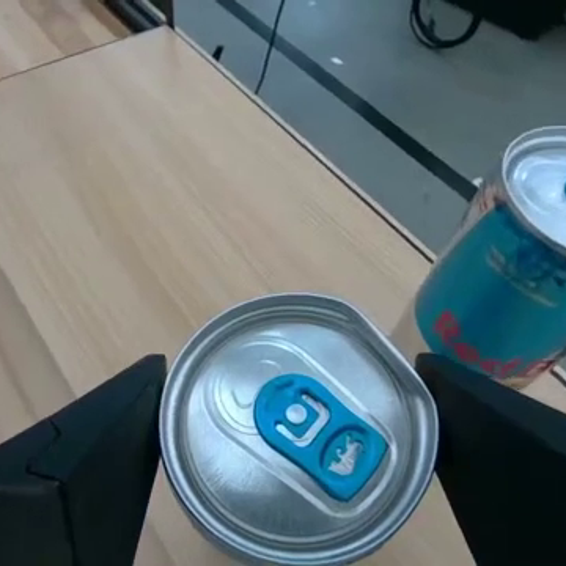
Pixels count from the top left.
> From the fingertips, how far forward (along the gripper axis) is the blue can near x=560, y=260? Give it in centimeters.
3.1
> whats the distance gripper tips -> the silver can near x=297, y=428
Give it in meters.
0.019
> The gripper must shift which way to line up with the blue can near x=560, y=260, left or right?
right
